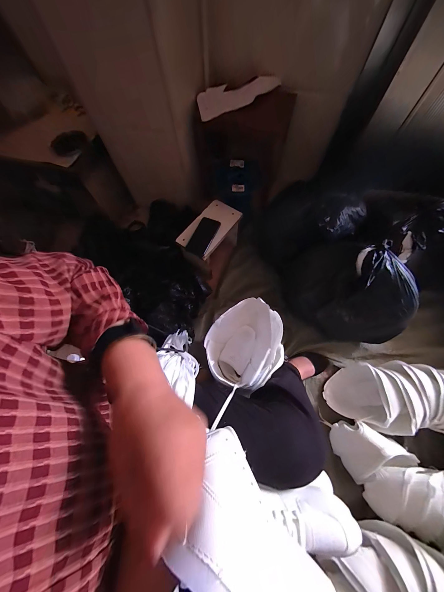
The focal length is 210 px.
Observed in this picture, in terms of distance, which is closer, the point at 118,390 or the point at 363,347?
the point at 118,390

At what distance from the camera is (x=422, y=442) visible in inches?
28.46

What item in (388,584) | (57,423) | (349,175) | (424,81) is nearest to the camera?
(57,423)

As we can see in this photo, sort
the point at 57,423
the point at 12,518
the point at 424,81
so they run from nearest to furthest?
the point at 12,518 < the point at 57,423 < the point at 424,81

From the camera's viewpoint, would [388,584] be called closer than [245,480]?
No

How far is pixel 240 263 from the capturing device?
0.967 metres

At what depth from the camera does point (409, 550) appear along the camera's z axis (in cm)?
51.8

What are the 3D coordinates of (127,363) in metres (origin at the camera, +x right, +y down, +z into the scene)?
(-0.103, 0.074, 0.225)

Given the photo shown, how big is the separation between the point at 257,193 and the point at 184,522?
976 mm

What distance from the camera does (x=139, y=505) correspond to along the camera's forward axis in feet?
0.502

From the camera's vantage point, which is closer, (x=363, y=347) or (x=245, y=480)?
(x=245, y=480)

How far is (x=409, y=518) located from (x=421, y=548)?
0.061 meters

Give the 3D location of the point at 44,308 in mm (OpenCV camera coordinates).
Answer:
(-185, 13, 216)

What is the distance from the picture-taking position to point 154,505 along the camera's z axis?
0.142 m

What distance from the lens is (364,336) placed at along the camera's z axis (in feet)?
2.460

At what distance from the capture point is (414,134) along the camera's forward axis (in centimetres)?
73.3

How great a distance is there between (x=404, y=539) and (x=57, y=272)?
0.975 meters

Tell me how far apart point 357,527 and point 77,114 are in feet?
4.988

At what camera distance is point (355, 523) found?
32.0 centimetres

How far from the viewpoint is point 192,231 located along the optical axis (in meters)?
0.810

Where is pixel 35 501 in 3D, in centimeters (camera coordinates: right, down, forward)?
(-13.8, 15.2, 15.2)

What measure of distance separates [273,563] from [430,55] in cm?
110.7

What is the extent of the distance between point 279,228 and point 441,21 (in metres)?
0.625
